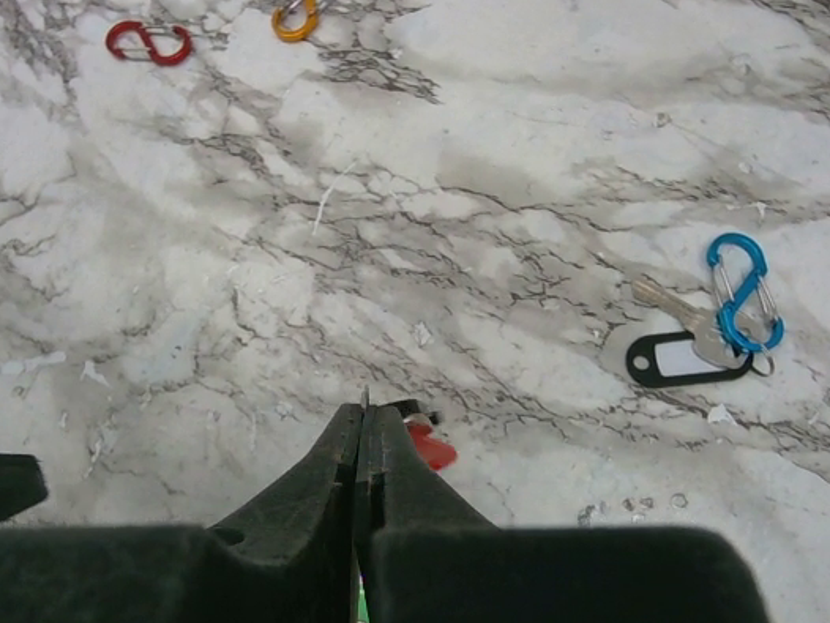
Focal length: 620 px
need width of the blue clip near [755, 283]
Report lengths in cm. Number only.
1.9
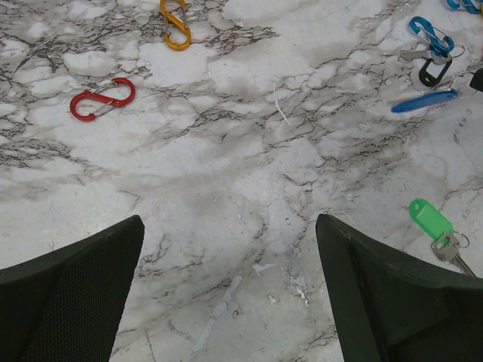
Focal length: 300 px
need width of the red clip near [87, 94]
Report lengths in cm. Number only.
2.1
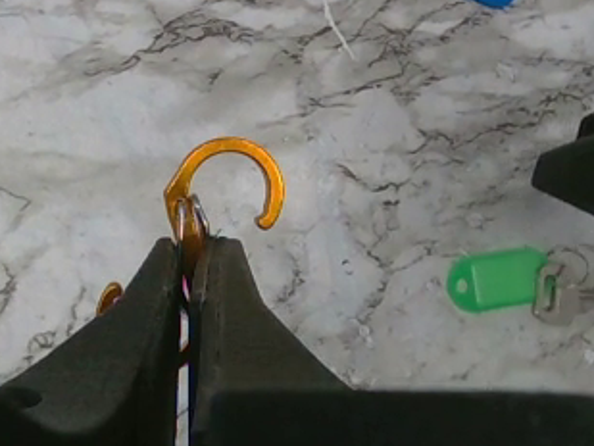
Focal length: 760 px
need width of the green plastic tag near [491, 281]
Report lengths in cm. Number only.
2.3
